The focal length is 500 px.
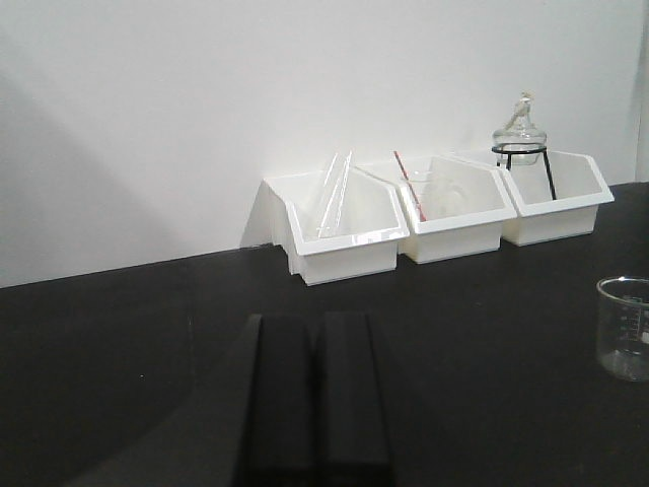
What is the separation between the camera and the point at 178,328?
582 millimetres

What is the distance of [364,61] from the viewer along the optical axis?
0.82 metres

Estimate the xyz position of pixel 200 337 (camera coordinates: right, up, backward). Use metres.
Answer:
(-0.125, -0.129, -0.555)

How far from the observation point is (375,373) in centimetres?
9.1

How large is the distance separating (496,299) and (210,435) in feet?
1.82

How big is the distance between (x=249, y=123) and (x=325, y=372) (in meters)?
0.74

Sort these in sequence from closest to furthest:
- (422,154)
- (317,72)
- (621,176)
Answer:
1. (317,72)
2. (422,154)
3. (621,176)

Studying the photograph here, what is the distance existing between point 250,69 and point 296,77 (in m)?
0.07

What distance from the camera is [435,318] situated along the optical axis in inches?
21.57

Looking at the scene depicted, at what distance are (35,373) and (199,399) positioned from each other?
514 millimetres

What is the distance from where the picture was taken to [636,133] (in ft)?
3.31

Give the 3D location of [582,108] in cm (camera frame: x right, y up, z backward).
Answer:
(51.2, 21.5, -96.1)

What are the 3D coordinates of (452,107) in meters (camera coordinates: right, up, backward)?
(0.247, 0.202, -0.888)

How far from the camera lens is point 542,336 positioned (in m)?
0.49

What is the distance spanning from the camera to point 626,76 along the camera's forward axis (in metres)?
0.97

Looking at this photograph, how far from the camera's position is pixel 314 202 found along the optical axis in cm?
84.3

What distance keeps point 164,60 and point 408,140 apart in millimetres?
421

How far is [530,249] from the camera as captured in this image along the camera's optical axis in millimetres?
719

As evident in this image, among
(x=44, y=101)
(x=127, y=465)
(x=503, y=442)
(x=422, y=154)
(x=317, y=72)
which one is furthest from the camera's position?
(x=422, y=154)

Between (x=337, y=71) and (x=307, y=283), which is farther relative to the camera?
(x=337, y=71)

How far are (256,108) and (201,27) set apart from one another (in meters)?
0.14

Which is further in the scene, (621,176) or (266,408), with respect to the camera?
(621,176)

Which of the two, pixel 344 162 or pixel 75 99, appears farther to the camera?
pixel 344 162
